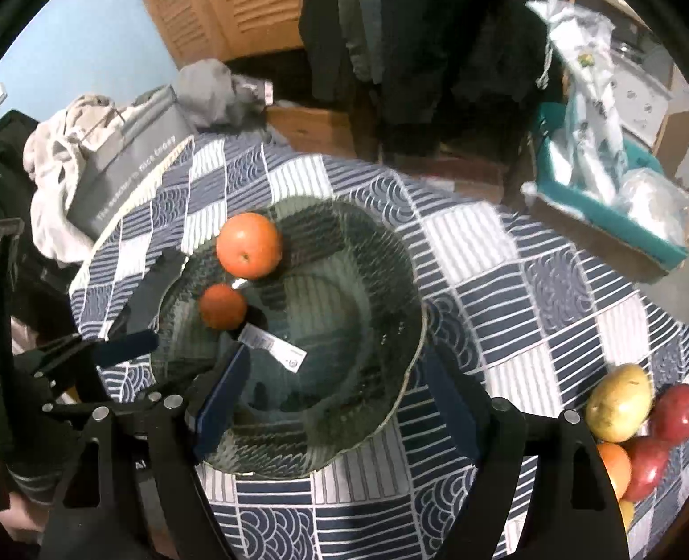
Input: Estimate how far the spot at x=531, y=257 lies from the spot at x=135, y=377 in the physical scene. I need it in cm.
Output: Approximately 42.5 centimeters.
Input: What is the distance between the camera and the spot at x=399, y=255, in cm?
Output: Approximately 20.2 centimeters.
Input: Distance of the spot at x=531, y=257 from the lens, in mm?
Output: Approximately 208 millimeters.
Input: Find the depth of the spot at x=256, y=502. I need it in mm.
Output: Approximately 160 millimeters.
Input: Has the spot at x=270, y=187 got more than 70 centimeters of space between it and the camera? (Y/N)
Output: N.
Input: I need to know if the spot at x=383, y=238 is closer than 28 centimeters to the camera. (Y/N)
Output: Y.
